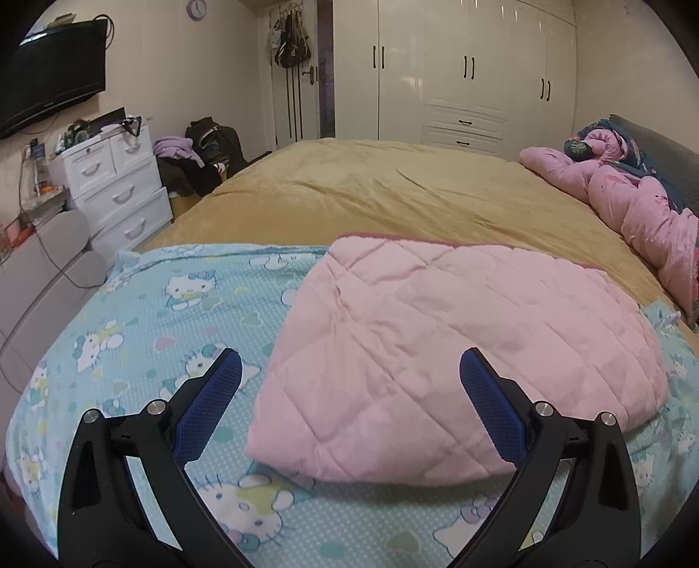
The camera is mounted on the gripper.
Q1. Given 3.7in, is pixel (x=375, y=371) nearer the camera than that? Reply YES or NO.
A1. NO

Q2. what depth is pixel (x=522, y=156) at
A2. ~124.3cm

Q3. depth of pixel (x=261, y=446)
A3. ~17.4cm

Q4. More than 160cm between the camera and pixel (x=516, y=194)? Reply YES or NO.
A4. NO

